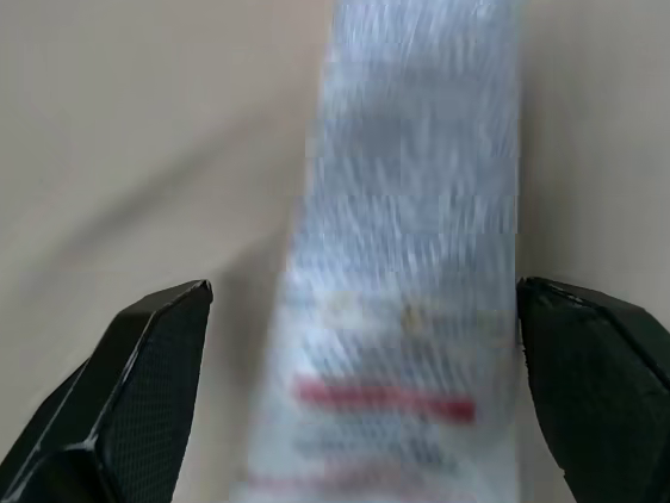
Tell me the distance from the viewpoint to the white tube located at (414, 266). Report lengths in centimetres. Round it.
It's 8 centimetres away.

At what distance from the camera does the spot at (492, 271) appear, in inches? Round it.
About 3 inches.

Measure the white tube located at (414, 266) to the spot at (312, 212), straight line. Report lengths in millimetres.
About 20 millimetres.

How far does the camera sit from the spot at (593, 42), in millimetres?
111 millimetres.

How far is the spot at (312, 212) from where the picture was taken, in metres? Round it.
Somewhere near 0.09 metres.

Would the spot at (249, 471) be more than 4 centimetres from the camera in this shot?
yes

